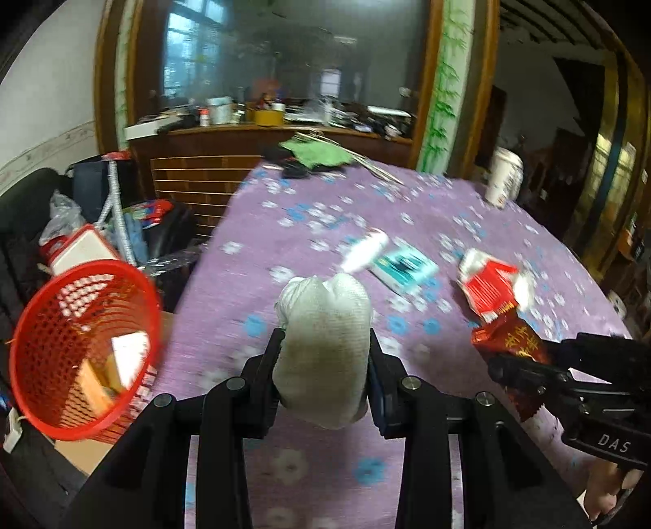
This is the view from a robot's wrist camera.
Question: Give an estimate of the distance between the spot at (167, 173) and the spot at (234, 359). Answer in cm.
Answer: 102.5 cm

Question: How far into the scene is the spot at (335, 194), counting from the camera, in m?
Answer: 0.486 m

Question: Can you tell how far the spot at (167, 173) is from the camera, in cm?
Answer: 86.0 cm

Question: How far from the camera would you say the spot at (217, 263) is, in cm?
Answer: 28.2 cm

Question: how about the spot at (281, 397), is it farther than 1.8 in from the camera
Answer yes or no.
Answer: Yes

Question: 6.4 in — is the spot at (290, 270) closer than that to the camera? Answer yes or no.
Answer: No

